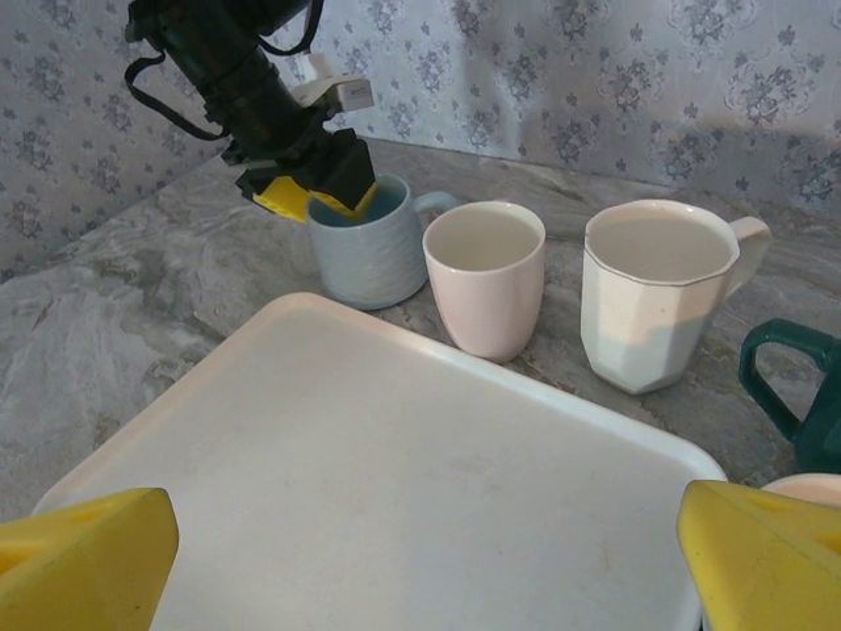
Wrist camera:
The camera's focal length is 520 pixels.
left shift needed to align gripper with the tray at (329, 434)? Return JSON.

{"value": true}

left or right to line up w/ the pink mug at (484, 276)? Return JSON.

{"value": "right"}

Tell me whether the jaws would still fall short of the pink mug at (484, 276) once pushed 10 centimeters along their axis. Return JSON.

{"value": true}

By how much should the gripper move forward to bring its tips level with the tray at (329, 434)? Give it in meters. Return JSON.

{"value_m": 0.226}

